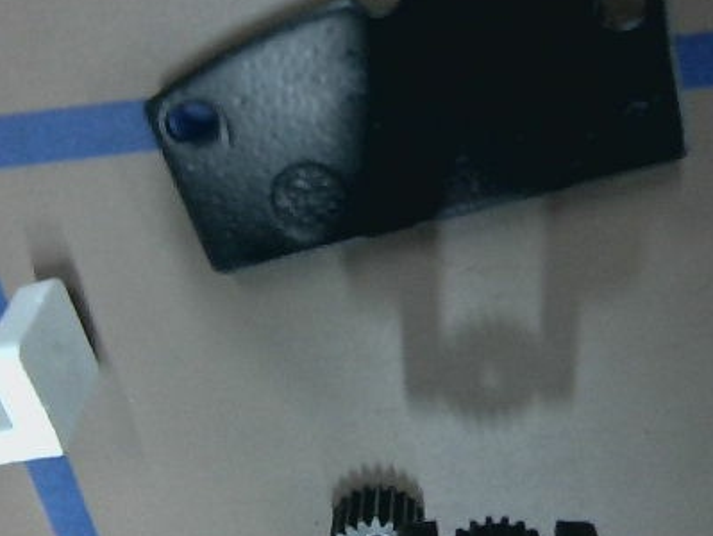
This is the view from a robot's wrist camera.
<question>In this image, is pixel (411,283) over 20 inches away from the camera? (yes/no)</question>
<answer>no</answer>
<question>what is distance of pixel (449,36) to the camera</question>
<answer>About 13.6 centimetres.</answer>
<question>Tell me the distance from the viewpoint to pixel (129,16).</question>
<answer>Around 14.8 centimetres.</answer>
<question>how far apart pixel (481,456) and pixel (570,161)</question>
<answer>approx 7.5 centimetres</answer>
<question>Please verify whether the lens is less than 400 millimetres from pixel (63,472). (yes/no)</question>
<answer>yes</answer>
